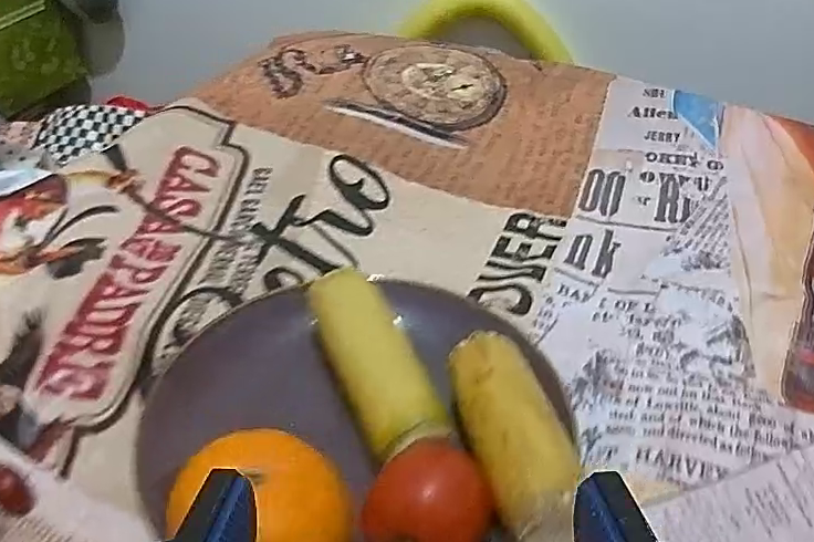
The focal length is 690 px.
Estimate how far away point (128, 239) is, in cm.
42.6
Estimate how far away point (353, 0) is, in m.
1.32
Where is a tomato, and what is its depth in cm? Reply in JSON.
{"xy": [427, 509], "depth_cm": 23.8}
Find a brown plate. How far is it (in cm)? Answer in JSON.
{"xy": [254, 369], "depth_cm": 33.2}
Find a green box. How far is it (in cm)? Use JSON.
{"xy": [9, 50], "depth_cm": 126.3}
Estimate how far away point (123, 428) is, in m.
0.30
